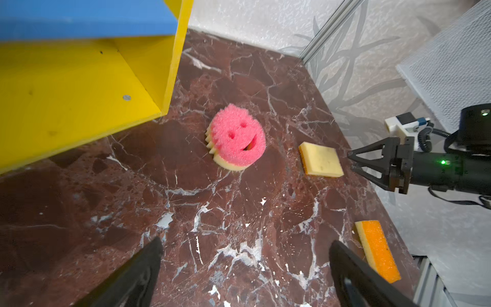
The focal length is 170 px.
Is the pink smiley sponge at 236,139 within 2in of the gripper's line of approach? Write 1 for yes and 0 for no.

1

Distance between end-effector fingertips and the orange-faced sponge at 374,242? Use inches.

16.7

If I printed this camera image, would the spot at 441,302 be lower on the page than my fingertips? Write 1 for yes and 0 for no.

1

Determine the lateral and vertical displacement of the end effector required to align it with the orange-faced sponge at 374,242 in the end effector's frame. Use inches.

right 11.4 / down 9.7

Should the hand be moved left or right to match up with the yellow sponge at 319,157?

right

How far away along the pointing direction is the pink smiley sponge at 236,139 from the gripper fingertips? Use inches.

7.8

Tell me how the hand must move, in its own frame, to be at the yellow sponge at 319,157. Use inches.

right 7.2 / down 4.0 / forward 11.6

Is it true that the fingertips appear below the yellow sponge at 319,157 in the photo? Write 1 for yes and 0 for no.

1

